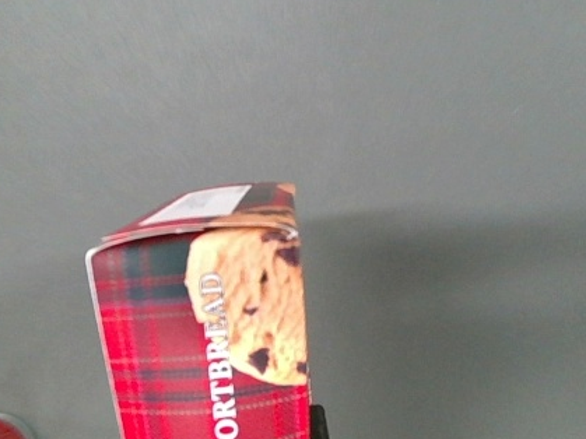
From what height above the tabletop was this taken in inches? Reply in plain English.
It's 12.1 inches up.
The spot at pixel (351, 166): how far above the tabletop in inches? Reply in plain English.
It's 0.0 inches up.
